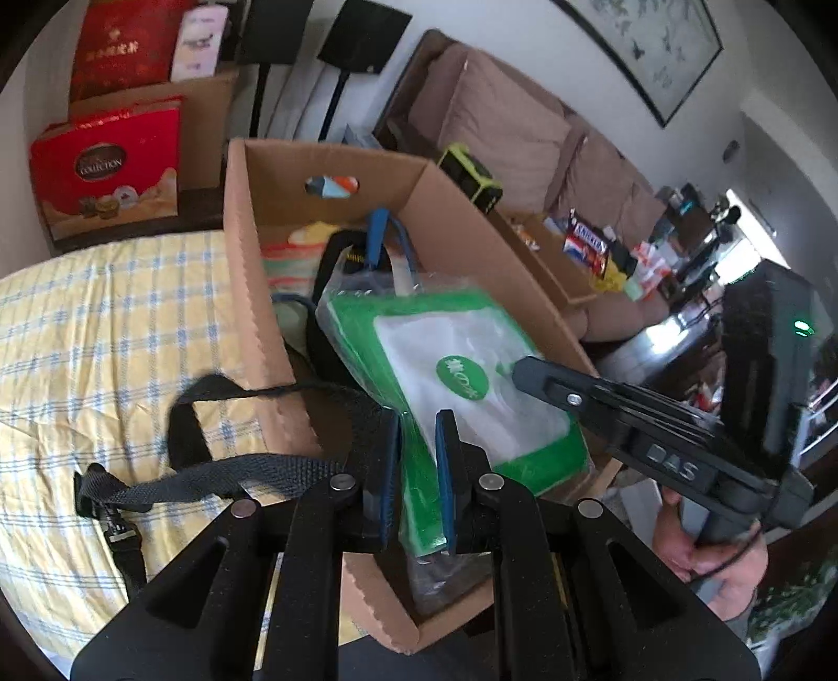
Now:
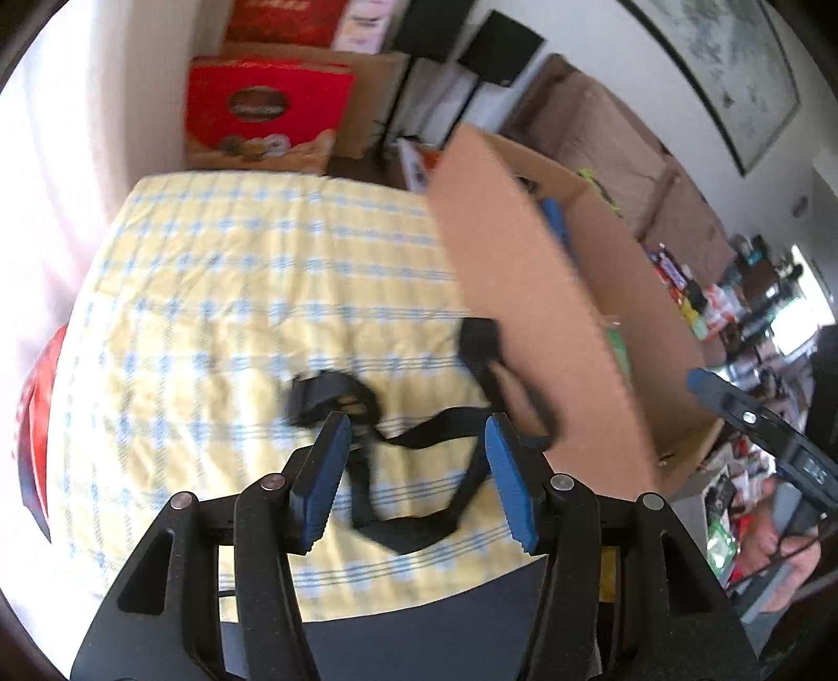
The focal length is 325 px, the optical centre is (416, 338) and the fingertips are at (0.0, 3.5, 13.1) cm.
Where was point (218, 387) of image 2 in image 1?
[44, 484]
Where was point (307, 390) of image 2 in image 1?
[77, 485]
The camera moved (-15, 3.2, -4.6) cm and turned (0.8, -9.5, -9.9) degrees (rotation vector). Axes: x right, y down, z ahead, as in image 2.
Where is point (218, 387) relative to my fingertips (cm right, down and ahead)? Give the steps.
Same point in image 1: (44, 484)
Lens distortion: too large to triangulate
Depth ≈ 18.4 cm
Right of the camera ≈ -13.1 cm
Down from the camera ≈ 3.3 cm
Offset = (right, down, depth) − fingertips = (-13.1, 3.3, 18.4) − (0.0, 3.5, 13.1) = (-13.1, -0.2, 5.3) cm
Is that point where the fingertips would close? no
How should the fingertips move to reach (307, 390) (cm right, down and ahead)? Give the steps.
Same point in image 1: (77, 485)
Lens distortion: too large to triangulate
Depth ≈ 18.5 cm
Right of the camera ≈ -6.5 cm
Down from the camera ≈ 3.1 cm
Offset = (right, down, depth) − fingertips = (-6.5, 3.1, 18.5) − (0.0, 3.5, 13.1) = (-6.5, -0.4, 5.4) cm
Is that point where the fingertips would close? no
